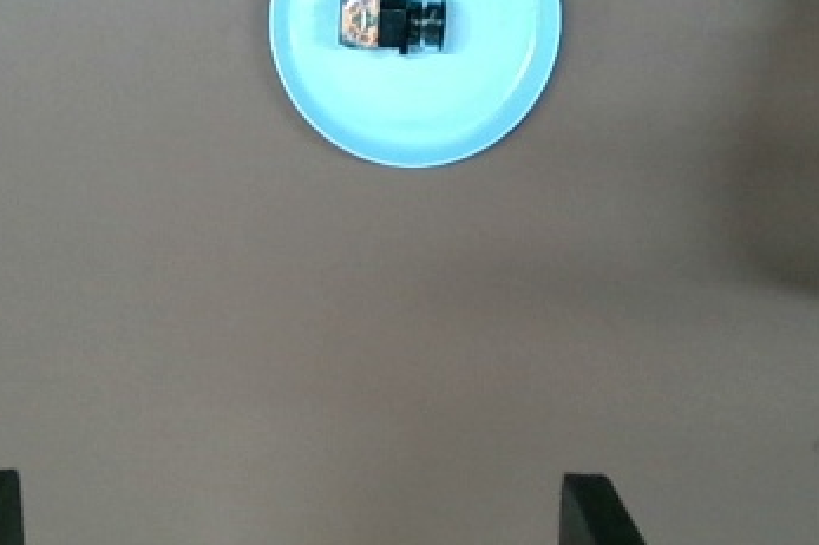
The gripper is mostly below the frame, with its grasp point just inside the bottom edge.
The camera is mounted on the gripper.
Straight-line range from the fingertips to the orange switch: 43.8 cm.
